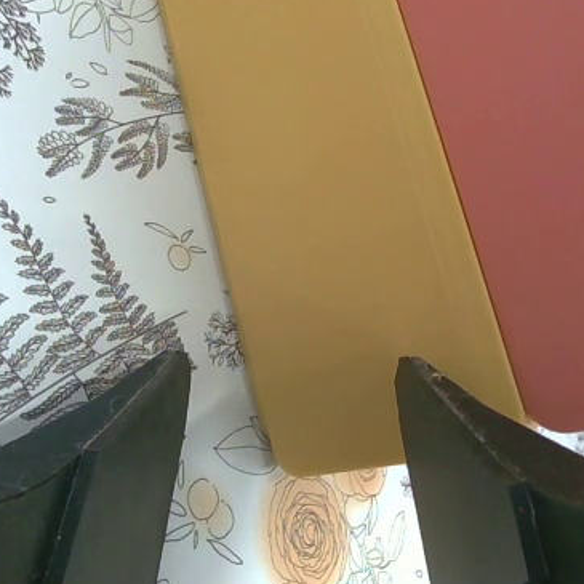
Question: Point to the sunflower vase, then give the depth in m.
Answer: I can't answer that: there isn't a sunflower vase in the photo.

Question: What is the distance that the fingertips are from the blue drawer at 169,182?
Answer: No blue drawer in view, so I can't say.

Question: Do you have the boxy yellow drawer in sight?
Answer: yes

